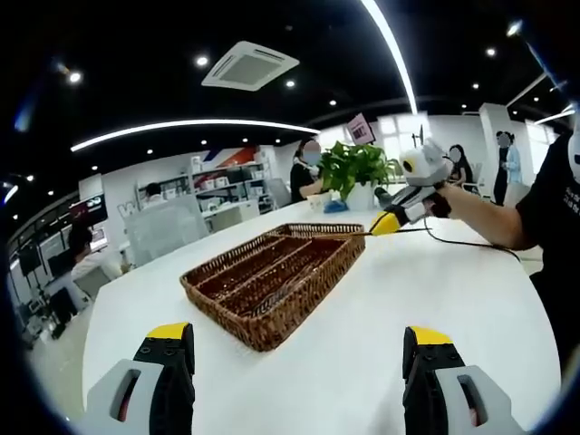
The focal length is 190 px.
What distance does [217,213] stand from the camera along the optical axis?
280.0 cm

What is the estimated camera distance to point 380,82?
2619 millimetres

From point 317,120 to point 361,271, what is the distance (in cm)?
489.8

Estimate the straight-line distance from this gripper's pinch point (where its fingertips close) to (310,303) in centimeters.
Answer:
12.9

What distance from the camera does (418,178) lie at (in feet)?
0.886

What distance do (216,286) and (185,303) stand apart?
9.3 centimetres

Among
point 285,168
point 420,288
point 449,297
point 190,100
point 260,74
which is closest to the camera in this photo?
point 449,297

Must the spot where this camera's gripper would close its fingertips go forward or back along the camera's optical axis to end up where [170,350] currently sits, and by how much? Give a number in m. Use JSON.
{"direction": "back", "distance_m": 0.062}

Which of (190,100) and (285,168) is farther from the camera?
(285,168)

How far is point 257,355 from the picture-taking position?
7.18 inches

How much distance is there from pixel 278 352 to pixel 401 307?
0.163 meters

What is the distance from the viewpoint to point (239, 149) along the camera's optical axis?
198.49 inches

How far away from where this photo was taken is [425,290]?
0.735 ft

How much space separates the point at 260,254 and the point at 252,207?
2.735m

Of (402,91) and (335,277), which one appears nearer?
(335,277)

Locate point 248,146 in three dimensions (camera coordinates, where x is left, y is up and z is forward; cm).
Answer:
(153.6, 259.0, 517.1)

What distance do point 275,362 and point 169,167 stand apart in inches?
197.05

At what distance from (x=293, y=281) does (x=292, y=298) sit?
109 mm

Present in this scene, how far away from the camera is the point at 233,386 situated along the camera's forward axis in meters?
0.137

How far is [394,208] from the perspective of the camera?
28.5 centimetres

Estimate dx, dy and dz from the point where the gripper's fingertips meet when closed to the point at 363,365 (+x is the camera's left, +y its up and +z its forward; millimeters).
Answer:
(-63, -76, 18)

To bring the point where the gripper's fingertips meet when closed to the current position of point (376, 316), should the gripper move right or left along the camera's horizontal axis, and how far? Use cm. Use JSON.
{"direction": "right", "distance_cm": 9.8}

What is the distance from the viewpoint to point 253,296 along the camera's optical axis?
0.273 meters

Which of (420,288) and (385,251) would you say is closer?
(420,288)

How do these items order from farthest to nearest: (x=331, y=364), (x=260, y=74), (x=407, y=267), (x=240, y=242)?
(x=260, y=74) > (x=240, y=242) > (x=407, y=267) > (x=331, y=364)

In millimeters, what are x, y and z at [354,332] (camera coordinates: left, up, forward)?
(-63, -115, 194)

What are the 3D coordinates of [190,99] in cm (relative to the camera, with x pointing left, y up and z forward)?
(174.2, 213.1, 211.4)
